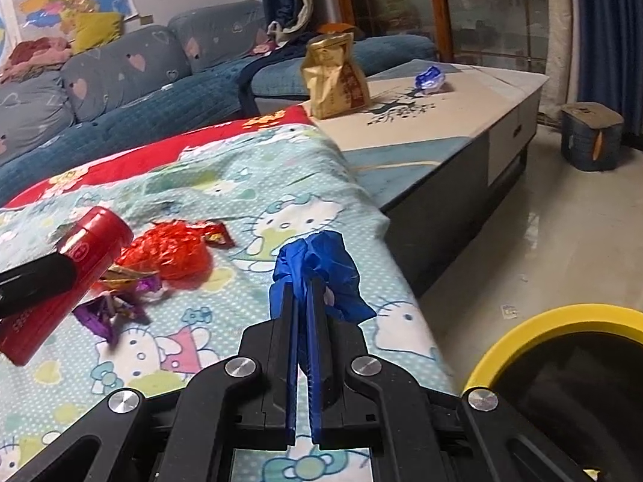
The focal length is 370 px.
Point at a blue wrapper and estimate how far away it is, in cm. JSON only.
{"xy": [431, 80], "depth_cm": 113.5}
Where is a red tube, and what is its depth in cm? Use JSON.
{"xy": [100, 235], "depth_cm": 16.1}
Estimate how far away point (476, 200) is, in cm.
100.8
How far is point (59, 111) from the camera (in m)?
2.12
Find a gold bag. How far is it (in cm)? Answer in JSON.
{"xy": [334, 80], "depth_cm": 104.6}
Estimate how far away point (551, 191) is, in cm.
122.2
